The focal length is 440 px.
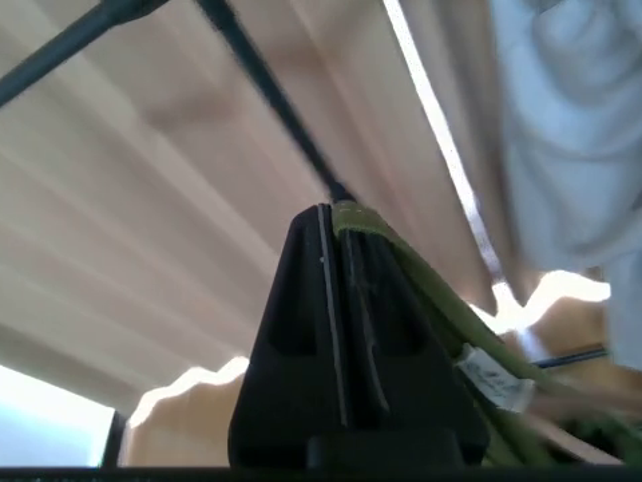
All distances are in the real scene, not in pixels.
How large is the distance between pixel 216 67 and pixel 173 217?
291 mm

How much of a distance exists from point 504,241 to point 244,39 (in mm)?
723

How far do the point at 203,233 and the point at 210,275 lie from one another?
13.4 cm

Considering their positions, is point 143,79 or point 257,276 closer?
point 143,79

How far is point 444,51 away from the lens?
1.871 feet

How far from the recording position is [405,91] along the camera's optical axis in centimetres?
59.8

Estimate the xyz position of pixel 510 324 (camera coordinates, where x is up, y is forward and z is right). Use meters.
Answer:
(-0.212, 1.122, 0.480)

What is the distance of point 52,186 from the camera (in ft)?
2.21

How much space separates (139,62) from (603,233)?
612 millimetres

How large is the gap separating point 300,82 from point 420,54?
6.28 inches

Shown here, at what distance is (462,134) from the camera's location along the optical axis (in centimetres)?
68.0

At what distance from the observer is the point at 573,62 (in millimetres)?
416

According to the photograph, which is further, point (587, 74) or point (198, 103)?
point (198, 103)

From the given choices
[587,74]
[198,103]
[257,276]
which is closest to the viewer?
[587,74]

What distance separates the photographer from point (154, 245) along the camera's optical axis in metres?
0.80

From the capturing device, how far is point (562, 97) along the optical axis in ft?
1.62

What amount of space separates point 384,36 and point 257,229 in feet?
1.28

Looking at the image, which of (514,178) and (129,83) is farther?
(514,178)

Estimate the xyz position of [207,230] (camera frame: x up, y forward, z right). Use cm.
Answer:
(1.9, 76.8, -20.2)

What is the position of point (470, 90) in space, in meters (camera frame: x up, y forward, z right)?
(0.215, 0.626, 0.212)

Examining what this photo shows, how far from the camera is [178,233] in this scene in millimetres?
773

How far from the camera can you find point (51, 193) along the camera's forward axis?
68.2cm

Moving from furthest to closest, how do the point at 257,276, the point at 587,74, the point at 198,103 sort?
1. the point at 257,276
2. the point at 198,103
3. the point at 587,74
